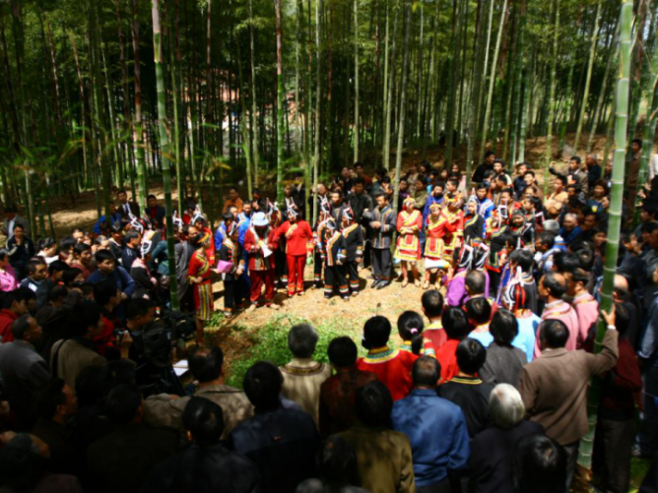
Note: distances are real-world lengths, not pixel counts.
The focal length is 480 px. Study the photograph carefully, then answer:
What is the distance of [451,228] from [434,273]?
81 centimetres

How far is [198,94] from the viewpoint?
11.3 m

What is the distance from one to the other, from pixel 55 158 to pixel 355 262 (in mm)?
5632

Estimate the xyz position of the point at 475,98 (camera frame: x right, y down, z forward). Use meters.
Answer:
(2.72, -2.74, 8.89)

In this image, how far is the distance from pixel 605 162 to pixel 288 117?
11694mm

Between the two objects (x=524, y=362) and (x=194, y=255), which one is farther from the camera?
(x=194, y=255)

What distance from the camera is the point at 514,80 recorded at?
892 centimetres

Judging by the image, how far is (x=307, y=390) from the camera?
264 cm

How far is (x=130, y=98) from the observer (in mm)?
15737

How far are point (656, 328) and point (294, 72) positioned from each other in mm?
12674

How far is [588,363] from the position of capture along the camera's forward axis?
8.54ft

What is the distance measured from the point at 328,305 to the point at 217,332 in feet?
5.27

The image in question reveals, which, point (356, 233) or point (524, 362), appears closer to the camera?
point (524, 362)

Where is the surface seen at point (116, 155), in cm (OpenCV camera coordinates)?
(-448, -191, 1025)

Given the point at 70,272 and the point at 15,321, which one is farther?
the point at 70,272

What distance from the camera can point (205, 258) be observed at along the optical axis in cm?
612

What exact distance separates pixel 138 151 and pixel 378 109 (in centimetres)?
1030

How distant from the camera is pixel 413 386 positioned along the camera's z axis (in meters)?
2.58

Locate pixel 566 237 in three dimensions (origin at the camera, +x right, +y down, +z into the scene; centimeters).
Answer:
(274, -10, 549)

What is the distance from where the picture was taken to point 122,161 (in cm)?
1182

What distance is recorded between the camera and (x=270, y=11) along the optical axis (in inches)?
409

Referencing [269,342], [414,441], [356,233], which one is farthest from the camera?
[356,233]

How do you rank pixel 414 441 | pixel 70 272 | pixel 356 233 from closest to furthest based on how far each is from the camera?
pixel 414 441 → pixel 70 272 → pixel 356 233
